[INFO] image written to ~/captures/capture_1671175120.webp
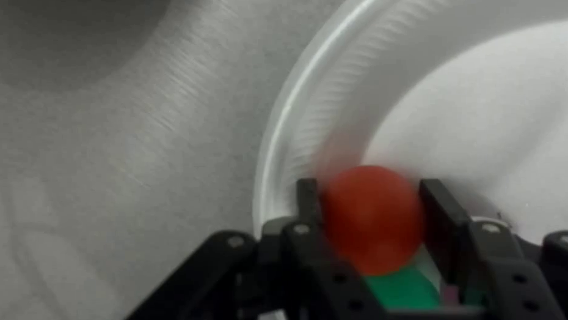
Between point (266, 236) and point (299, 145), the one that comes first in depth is point (266, 236).
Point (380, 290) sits 0.15 meters from the camera.
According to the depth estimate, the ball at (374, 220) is 0.15 meters from the camera.
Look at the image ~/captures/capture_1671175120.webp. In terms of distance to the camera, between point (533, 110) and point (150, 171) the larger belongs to point (150, 171).
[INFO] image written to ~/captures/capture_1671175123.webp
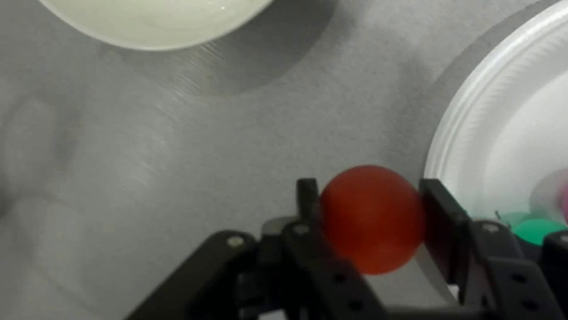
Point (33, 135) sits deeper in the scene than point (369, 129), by 0.07 meters.
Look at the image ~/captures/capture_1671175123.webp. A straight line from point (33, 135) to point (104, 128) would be 0.06 meters long.
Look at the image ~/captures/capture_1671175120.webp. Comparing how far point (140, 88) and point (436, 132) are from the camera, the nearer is point (436, 132).
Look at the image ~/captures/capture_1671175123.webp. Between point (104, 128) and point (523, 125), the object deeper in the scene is point (104, 128).
